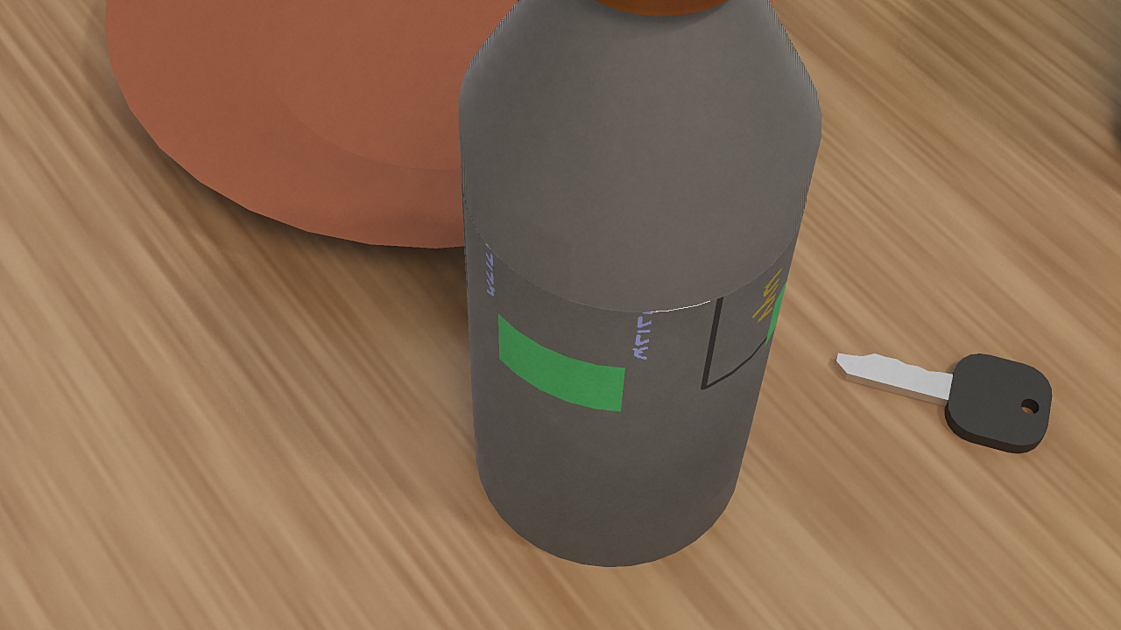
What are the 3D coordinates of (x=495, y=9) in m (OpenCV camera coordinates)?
(-0.018, -0.082, 0.402)

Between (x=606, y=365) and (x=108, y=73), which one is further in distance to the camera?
(x=108, y=73)

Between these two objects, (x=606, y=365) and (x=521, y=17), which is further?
(x=606, y=365)

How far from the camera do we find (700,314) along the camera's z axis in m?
0.24

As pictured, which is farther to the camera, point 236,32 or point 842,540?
point 236,32

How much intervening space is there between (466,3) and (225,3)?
2.50 inches

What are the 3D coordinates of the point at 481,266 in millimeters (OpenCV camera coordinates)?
(-13, -8, 252)

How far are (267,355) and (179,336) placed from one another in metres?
0.02

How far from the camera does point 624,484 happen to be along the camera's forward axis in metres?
0.28

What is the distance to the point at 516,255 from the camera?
0.24 meters

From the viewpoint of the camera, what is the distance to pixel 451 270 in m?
0.36

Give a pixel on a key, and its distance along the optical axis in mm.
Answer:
[968, 395], 335 mm

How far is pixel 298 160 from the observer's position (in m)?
0.36

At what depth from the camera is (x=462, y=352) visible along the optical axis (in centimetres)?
34.4

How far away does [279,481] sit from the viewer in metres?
0.32

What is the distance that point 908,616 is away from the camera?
1.013 feet

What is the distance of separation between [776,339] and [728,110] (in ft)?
0.45

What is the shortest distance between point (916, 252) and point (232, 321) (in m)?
0.16
